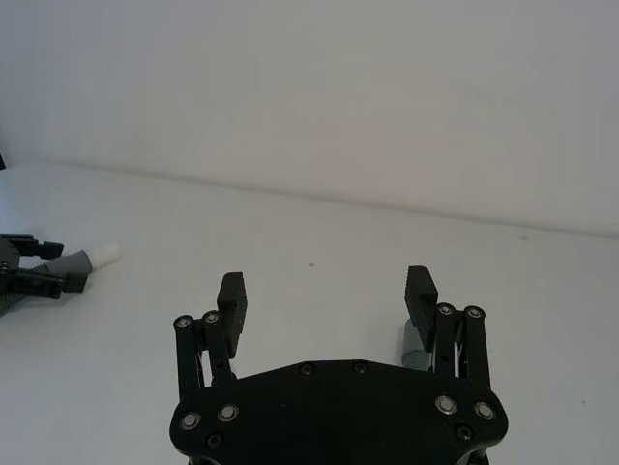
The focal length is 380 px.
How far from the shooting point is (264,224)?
0.49 meters

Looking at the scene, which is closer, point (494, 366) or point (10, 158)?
point (494, 366)

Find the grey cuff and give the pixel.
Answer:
[414, 345]

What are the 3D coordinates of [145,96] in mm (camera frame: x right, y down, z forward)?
(-245, -200, 558)

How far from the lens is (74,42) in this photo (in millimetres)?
549

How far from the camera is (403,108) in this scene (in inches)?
17.38

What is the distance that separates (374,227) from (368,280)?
0.11 meters

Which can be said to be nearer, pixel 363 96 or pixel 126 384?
pixel 126 384

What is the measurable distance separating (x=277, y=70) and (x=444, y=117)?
0.688ft

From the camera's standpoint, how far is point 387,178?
0.49 m

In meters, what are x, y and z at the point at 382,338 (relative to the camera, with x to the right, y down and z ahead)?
(0.058, 0.086, 0.307)

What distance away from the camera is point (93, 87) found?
0.58m

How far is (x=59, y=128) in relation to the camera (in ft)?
2.13

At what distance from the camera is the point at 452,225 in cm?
46.5

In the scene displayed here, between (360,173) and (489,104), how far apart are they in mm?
171

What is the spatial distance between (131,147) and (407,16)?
46.3cm

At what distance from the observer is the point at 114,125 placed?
1.984 feet

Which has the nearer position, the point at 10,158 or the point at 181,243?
the point at 181,243
